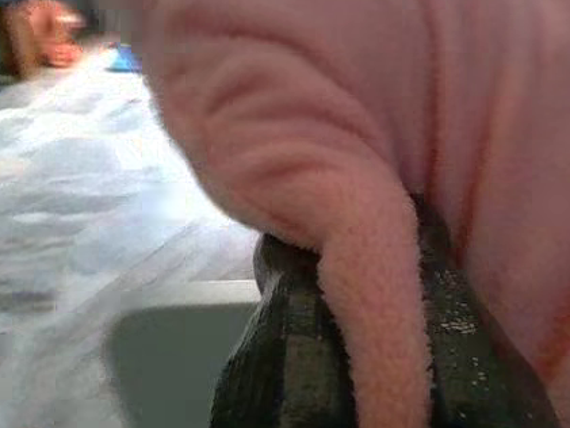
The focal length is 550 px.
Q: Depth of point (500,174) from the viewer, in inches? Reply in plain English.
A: That's 3.7 inches.
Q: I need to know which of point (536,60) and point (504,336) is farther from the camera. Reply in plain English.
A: Looks like point (536,60).
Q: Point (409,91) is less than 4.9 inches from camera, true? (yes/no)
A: yes
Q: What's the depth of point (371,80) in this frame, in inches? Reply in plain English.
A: 3.6 inches from the camera.
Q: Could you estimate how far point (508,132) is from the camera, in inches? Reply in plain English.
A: 3.7 inches from the camera.
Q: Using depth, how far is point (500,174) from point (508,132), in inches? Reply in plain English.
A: My estimate is 0.3 inches.
